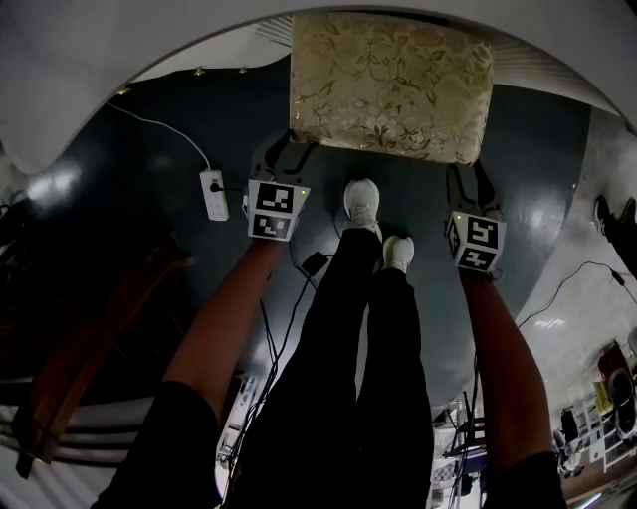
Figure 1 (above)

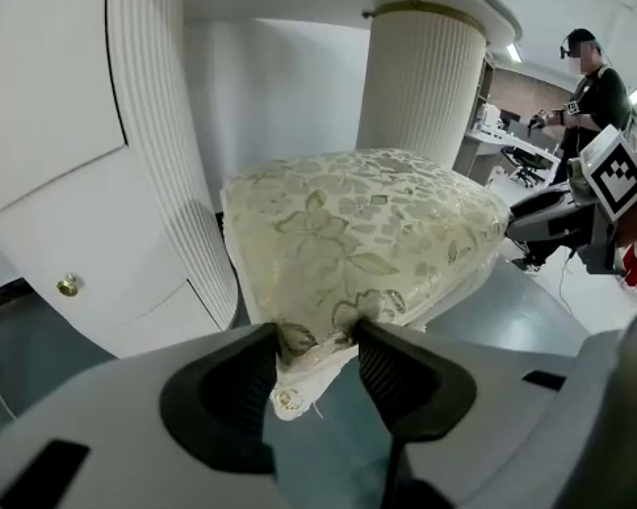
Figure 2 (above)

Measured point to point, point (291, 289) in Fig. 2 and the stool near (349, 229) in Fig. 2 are 5 centimetres apart.
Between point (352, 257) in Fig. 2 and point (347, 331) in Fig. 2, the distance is 4 centimetres.
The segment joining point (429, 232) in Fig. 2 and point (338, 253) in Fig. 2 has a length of 6 centimetres.
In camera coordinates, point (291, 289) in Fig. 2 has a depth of 10 centimetres.
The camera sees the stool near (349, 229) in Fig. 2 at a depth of 11 centimetres.
